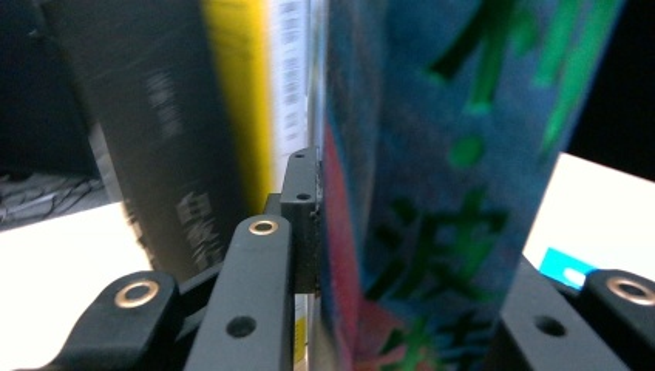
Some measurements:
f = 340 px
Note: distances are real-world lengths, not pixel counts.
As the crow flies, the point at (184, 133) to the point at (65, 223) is 0.306m.
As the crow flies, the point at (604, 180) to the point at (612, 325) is 0.469m.
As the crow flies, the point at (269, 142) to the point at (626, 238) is 0.367m.
